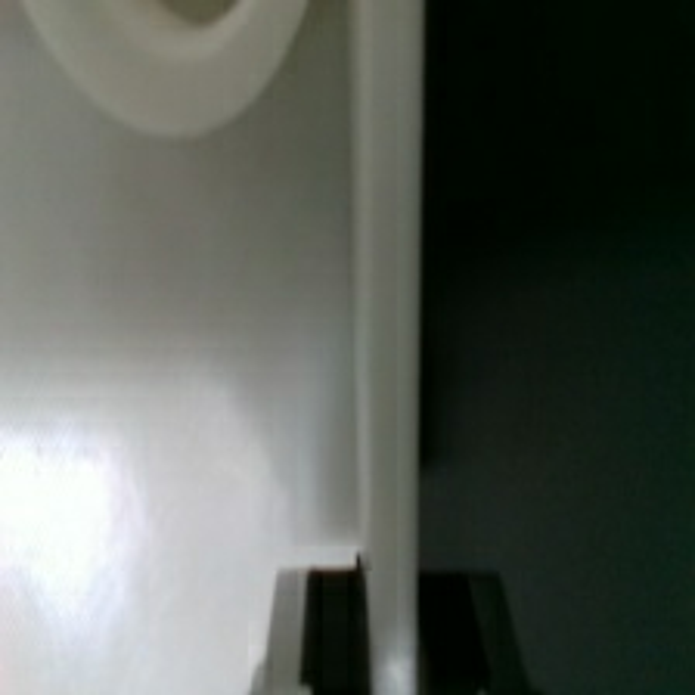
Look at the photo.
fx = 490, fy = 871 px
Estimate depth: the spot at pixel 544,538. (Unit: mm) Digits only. 122
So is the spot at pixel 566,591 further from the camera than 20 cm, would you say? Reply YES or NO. NO
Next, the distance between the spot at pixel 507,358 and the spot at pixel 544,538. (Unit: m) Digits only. 0.030
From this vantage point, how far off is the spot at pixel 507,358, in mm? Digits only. 111
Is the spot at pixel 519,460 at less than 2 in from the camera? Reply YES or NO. NO
